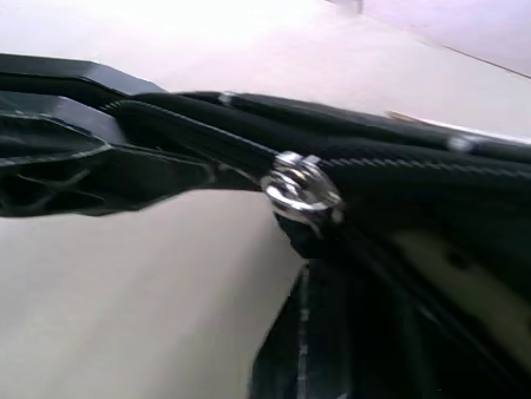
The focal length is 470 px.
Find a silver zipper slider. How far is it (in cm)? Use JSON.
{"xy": [302, 196], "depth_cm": 7.4}
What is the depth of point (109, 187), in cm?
8.6
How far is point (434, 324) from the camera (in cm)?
7.0
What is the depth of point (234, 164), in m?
0.082
